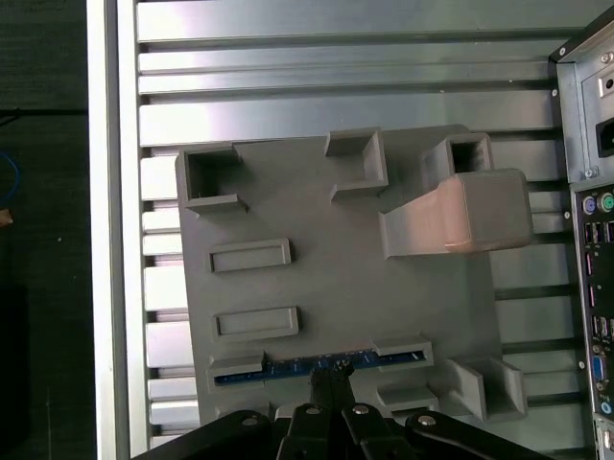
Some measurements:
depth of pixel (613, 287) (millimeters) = 241
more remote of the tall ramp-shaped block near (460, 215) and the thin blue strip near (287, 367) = thin blue strip
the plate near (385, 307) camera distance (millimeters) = 268
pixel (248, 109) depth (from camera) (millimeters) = 279
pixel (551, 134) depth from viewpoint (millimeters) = 289
